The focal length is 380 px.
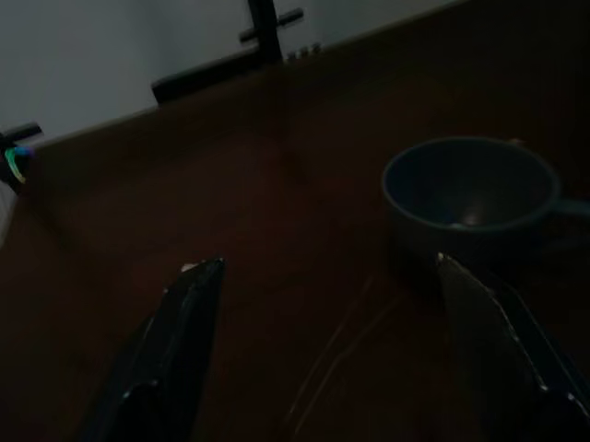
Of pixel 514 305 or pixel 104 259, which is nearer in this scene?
pixel 514 305

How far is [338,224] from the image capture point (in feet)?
1.02

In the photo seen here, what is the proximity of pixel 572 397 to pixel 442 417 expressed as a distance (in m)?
0.14

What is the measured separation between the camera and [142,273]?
0.32 m

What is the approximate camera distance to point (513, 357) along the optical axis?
7.2 centimetres

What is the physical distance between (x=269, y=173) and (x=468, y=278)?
0.32 m

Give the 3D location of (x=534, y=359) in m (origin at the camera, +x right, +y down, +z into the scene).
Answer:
(0.043, 0.026, 0.068)

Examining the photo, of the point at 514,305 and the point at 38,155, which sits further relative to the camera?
the point at 38,155

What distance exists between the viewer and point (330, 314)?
24.4 cm

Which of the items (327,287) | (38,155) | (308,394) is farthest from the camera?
(38,155)

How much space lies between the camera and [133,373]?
66 mm

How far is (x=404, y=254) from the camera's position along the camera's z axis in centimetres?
26.9

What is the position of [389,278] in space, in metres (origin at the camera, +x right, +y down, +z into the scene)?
(0.061, 0.040, 0.256)

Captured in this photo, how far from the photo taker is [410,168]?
0.917 ft

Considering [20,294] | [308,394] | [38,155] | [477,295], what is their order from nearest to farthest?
[477,295] → [308,394] → [20,294] → [38,155]

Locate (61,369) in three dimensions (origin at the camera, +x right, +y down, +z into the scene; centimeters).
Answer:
(-16.1, 10.3, 25.6)

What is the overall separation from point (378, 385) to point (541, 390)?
0.492 feet

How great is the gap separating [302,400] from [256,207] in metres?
0.19

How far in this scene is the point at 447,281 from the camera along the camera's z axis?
0.10 metres

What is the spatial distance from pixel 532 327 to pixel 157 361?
7.2cm

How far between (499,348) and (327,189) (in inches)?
11.10

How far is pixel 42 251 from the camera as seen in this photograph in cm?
37.7

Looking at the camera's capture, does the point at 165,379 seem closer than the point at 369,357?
Yes
